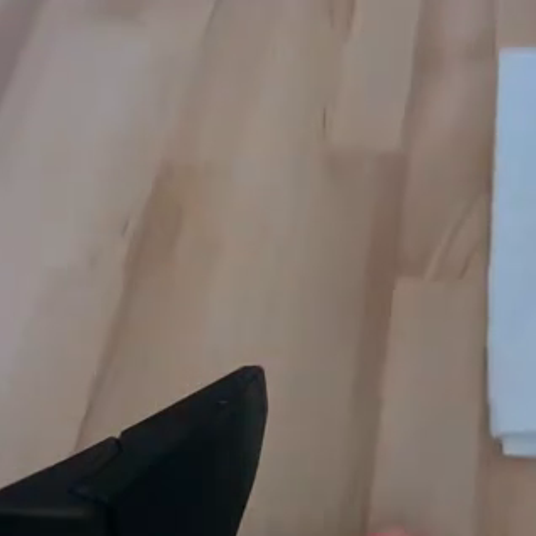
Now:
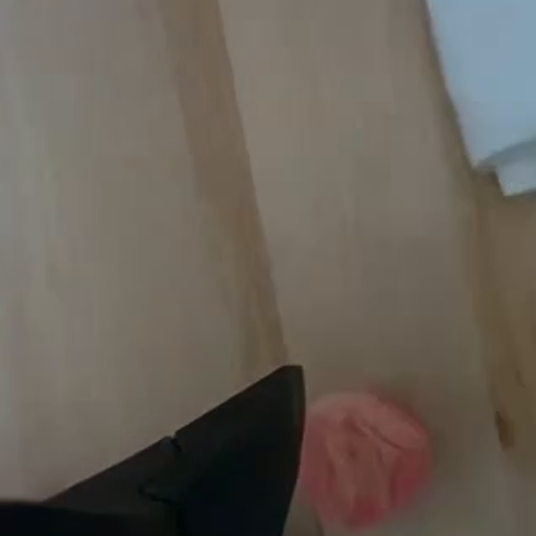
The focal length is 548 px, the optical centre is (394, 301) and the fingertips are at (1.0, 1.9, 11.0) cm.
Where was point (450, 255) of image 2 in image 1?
[467, 476]
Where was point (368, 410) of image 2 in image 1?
out of view
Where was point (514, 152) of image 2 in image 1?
[513, 435]
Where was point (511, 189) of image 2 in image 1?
[506, 451]
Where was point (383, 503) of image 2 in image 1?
out of view
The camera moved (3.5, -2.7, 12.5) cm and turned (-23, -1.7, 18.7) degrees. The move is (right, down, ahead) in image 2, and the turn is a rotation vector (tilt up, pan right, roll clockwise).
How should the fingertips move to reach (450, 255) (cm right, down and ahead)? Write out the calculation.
Same point in image 1: (467, 476)
Lens distortion: small
With the camera's turn undone = (467, 476) rotated by (23, 1.7, -18.7) degrees = (496, 220)
Shift in x = 496 - 450 = 46 px
Pixels from centre = 496 - 394 = 102 px
Depth = (focal length * move right - pixels from centre * move ahead) / shift = (548 * 3.5 - 102 * 12.5) / 46 = (1918 - 1275) / 46 = 643 / 46 = 14.0 cm
Right of the camera = (x - centre x) * depth / focal length = (450 - 394) * 14.0 / 548 = 1.4 cm
Down from the camera = (y - centre y) * depth / focal length = (255 - 301) * 14.0 / 548 = -1.2 cm
Offset = (right, down, depth) - fingertips = (1.4, -1.2, 14.0) - (1.0, 1.9, 11.0) = (0.4, -3.1, 3.0) cm
Is that point where the fingertips would close? no
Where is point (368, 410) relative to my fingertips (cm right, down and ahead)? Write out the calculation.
Same point in image 1: out of view, so can't triangulate
Depth by eye ~ 12.8 cm
Right of the camera = (x - centre x) * depth / focal length = (368 - 394) * 12.8 / 548 = -0.6 cm
Down from the camera = (y - centre y) * depth / focal length = (410 - 301) * 12.8 / 548 = 2.5 cm
Offset = (right, down, depth) - fingertips = (-0.6, 2.5, 12.8) - (1.0, 1.9, 11.0) = (-1.6, 0.6, 1.8) cm
Is that point where the fingertips would close? no
